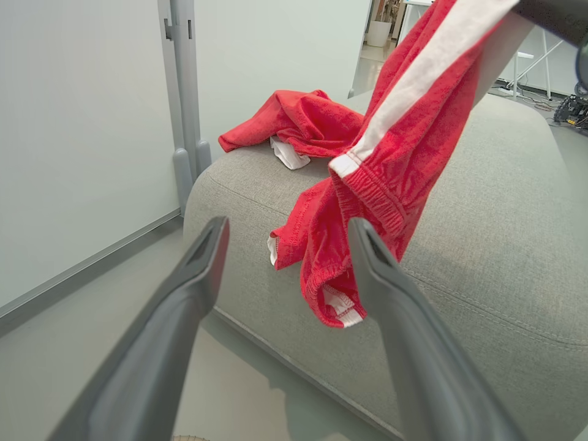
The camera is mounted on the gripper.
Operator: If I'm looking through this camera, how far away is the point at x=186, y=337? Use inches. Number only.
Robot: 2.7
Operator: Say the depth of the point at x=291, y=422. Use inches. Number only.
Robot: 18.8
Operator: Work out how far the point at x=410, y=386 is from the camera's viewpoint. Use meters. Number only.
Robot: 0.065
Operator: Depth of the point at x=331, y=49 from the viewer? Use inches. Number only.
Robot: 43.8
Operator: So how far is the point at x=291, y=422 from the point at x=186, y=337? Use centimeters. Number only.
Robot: 50.5
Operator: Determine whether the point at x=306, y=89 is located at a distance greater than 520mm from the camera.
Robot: Yes
